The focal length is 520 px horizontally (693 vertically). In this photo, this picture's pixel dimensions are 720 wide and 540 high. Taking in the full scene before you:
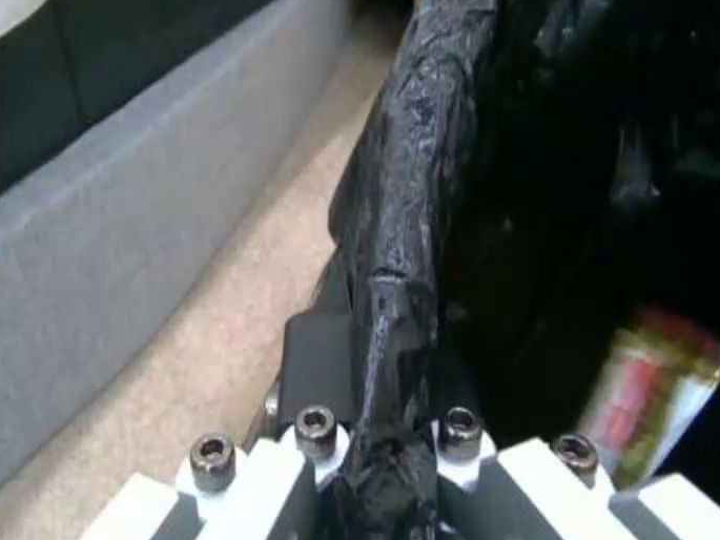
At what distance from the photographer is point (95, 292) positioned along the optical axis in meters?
0.469

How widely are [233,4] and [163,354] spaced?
0.322 meters

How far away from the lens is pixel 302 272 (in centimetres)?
64.2

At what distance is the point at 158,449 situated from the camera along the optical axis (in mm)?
467

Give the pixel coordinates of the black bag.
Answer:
(404, 227)

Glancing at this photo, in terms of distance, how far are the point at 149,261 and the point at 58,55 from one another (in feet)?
0.579

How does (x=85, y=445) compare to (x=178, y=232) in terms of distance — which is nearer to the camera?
(x=85, y=445)

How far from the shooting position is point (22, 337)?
41.1 centimetres

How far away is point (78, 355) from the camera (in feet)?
1.533

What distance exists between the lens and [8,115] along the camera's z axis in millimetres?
379

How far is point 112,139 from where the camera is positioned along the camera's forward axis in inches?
18.43

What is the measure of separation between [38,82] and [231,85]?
0.252 m

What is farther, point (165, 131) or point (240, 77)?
point (240, 77)

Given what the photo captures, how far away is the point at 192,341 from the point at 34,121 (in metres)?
0.232

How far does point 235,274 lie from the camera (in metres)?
0.633

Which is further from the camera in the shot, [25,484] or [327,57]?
[327,57]

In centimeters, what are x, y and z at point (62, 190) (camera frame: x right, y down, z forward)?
(-25.4, -5.1, 41.9)

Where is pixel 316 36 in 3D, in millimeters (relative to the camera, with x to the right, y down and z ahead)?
(-74, -290, 860)
